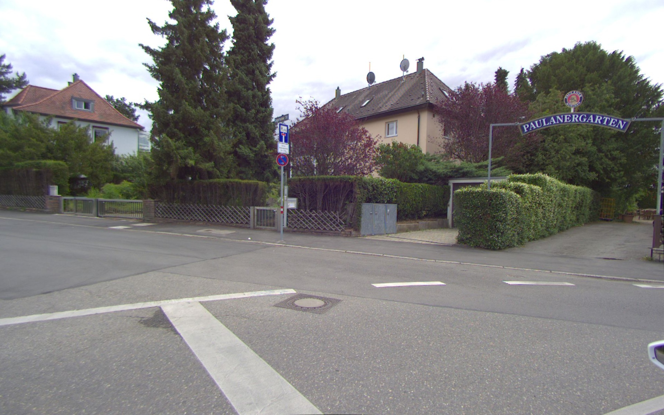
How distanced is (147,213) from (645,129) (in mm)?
30430

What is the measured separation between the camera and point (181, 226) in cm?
1440

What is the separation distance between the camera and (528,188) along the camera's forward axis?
13.3 metres

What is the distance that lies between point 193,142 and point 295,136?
4.97 meters

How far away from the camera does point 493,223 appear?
11285mm

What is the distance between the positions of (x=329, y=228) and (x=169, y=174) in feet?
25.6

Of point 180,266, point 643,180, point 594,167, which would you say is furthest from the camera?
point 643,180

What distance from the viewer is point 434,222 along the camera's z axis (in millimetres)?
16789

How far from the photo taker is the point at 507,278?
720 cm

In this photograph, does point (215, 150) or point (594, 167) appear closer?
point (215, 150)

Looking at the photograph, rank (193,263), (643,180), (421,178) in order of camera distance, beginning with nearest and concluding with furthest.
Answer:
(193,263) < (421,178) < (643,180)

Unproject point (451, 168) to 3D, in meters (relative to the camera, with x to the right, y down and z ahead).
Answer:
(5.96, -2.00, 17.30)

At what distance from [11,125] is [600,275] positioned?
1236 inches

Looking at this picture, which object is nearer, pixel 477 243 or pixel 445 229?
pixel 477 243

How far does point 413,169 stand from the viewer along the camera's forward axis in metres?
17.4

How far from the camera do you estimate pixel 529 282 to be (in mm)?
6925

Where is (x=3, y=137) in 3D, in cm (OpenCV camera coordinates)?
(-2112, -445, 2171)

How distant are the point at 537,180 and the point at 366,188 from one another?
717 centimetres

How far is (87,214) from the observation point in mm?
18891

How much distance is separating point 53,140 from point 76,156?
1.59 meters

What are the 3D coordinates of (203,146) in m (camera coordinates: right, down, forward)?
(-6.13, -2.85, 15.95)

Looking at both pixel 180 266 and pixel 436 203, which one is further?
pixel 436 203

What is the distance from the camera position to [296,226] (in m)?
13.9
